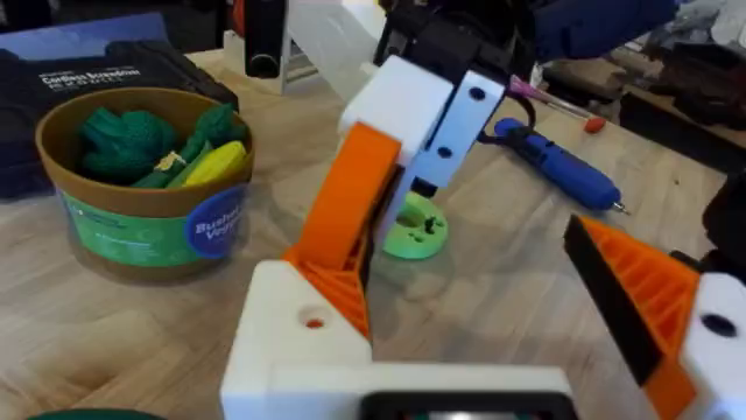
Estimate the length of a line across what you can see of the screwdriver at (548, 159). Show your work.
Physical size ~ 21.9 cm
Opposite edges: (497, 125), (629, 213)
Apparent size = sqrt((629 - 497)**2 + (213 - 125)**2) = 159 px
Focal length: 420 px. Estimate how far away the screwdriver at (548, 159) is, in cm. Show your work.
Depth = focal length * physical size / apparent size = 420 * 21.9 / 159 = 57.8 cm
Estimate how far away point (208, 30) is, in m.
2.891
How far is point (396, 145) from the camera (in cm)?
14.3
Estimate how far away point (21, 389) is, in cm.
24.6
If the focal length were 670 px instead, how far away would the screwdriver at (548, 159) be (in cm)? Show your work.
Depth = focal length * physical size / apparent size = 670 * 21.9 / 159 = 92.3 cm
